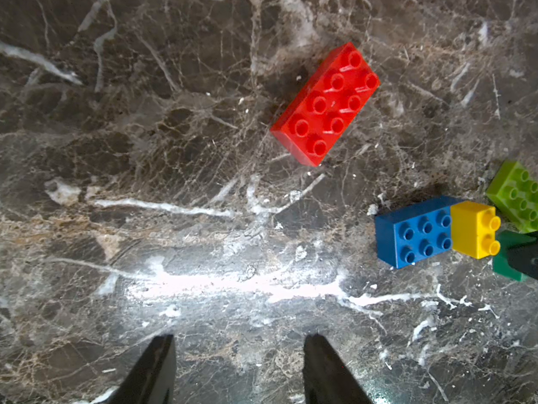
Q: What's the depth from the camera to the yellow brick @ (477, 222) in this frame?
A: Looking through the camera, the yellow brick @ (477, 222) is about 18.9 centimeters away.
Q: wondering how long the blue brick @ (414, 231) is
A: The length of the blue brick @ (414, 231) is about 5.3 centimeters.
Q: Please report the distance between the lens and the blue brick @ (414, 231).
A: The blue brick @ (414, 231) is at a depth of 19.7 centimeters.
